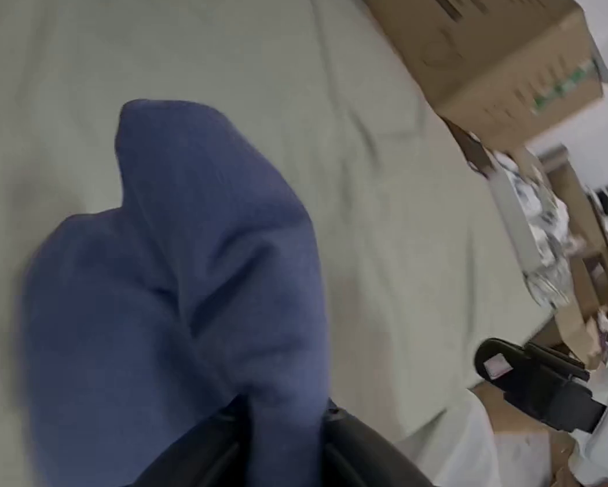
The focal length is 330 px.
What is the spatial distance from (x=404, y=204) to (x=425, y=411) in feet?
0.93

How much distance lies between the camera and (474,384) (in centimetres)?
42.1

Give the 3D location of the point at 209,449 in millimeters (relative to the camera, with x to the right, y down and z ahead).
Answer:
(-23, 52, 70)

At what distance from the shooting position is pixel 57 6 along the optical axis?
25.7cm

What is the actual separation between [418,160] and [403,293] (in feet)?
0.96

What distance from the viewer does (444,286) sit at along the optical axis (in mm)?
455

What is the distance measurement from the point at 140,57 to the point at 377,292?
0.37 meters

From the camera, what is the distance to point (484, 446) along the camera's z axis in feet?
1.05

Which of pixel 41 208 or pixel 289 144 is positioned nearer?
pixel 41 208

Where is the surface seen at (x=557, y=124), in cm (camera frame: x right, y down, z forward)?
(90.1, -42.8, 90.3)

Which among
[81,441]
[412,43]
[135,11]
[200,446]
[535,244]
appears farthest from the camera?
[412,43]

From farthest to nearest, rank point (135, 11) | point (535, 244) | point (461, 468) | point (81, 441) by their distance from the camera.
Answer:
point (535, 244) → point (135, 11) → point (461, 468) → point (81, 441)

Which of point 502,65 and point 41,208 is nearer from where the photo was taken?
point 41,208

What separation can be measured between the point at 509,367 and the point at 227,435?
0.26 m

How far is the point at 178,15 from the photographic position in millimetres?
366

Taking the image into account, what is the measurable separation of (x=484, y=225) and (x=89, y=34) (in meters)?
0.77

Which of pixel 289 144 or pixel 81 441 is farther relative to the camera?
pixel 289 144

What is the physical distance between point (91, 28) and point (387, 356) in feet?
1.64

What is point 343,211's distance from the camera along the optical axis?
37.4 centimetres

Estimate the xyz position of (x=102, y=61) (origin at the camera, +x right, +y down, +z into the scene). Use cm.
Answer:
(-20.5, -19.3, 26.7)

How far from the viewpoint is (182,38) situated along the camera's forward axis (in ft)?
1.15

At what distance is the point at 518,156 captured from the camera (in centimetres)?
112.4

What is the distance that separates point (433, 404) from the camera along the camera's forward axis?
34.9 centimetres
